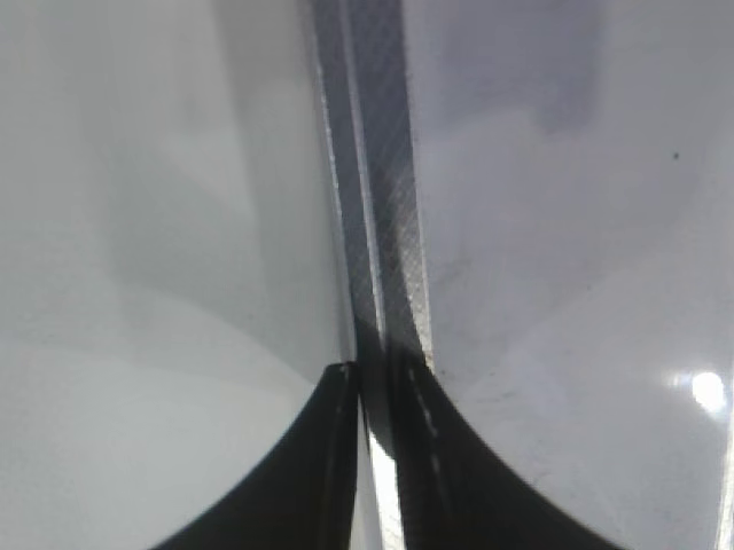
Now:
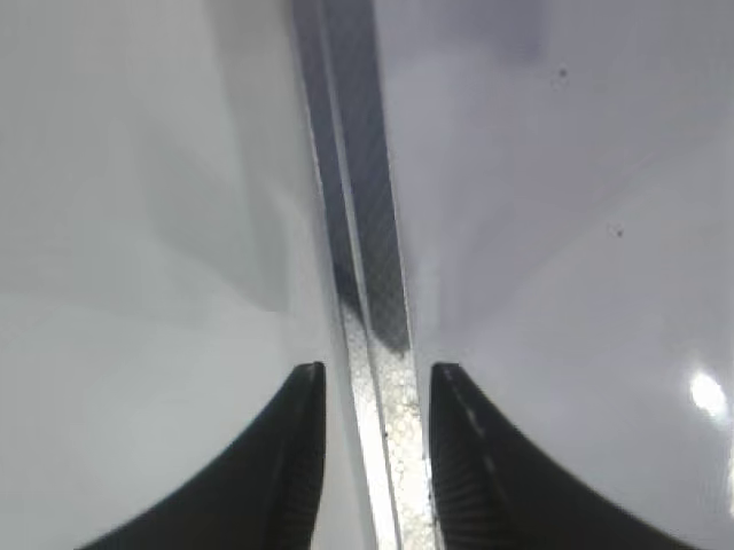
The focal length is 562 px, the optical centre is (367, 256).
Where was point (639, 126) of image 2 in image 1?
[706, 21]
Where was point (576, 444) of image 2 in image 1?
[613, 406]
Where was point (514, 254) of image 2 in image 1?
[552, 177]
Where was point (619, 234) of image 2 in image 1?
[677, 155]
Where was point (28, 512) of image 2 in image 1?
out of view
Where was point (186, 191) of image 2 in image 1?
[159, 86]
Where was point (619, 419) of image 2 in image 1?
[664, 379]
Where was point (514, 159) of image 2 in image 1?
[557, 57]
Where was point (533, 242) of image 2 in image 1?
[575, 162]
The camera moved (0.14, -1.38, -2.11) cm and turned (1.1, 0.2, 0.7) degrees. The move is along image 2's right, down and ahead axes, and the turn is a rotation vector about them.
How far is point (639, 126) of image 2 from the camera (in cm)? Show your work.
Same point in image 1: (706, 21)
Lens distortion: small
Corrected for the turn = (706, 21) rotated by (-1.1, -0.2, -0.7) degrees = (698, 30)
Shift in y = 30 - 126 = -96 px
Pixels from centre = 30 - 256 = -226 px
Depth = (focal length * move down - pixels from centre * move ahead) / shift = (562 * (-1.38) - (-226) * (-2.11)) / (-96) = (-775.56 - 476.86) / (-96) = -1252.42 / (-96) = 13.0 cm
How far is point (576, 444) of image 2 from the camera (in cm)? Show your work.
Same point in image 1: (613, 406)
Lens distortion: small
Corrected for the turn = (613, 406) rotated by (-1.1, -0.2, -0.7) degrees = (614, 414)
Shift in x = 614 - 576 = 38 px
Pixels from centre = 614 - 367 = 247 px
Depth = (focal length * move right - pixels from centre * move ahead) / shift = (562 * 0.14 - 247 * (-2.11)) / 38 = (78.68 - (-521.17)) / 38 = 599.85 / 38 = 15.8 cm
